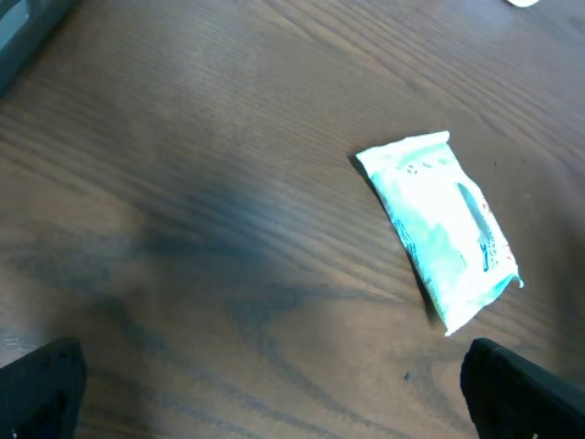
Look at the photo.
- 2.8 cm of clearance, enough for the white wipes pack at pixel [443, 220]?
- no
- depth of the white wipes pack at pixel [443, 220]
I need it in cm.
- 24 cm
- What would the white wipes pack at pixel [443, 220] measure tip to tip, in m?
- 0.12 m
